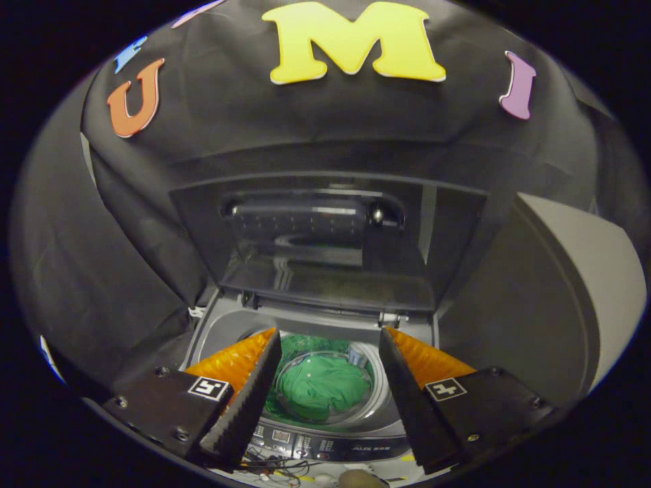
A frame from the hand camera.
[request] Can you estimate how far the surface at column 307, row 108 is from the surface at column 242, row 151? Reply in plain English.
[reply] About 197 millimetres, straight-line.
[request] Depth ordering question: the small grey top-loading washing machine at pixel column 220, row 325 in front of the surface at column 242, row 151 relative to the camera?
[reply] yes
[request] Which one is closer up, the surface at column 265, row 132 or the surface at column 207, row 196? Reply in plain English.
[reply] The surface at column 207, row 196 is closest.
[request] The surface at column 157, row 176 — depth? Reply in plain English.
[reply] 507 millimetres, roughly.
